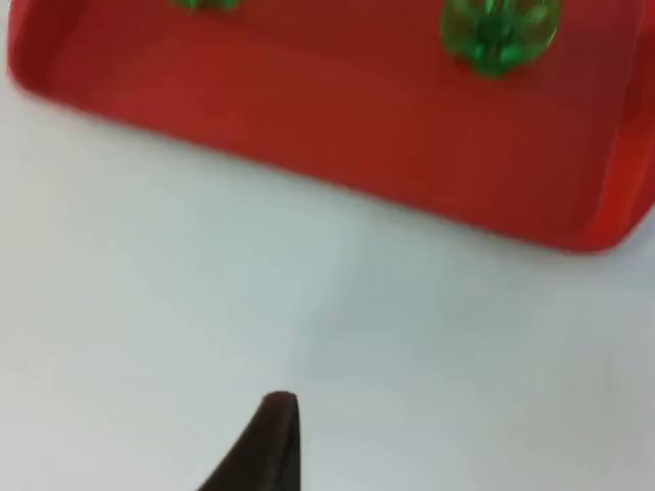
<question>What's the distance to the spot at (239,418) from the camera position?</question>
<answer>30.4 cm</answer>
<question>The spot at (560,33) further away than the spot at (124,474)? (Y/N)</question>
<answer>Y</answer>
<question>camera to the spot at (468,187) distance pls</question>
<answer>33.4 cm</answer>
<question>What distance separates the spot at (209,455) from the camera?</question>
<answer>30.0 cm</answer>
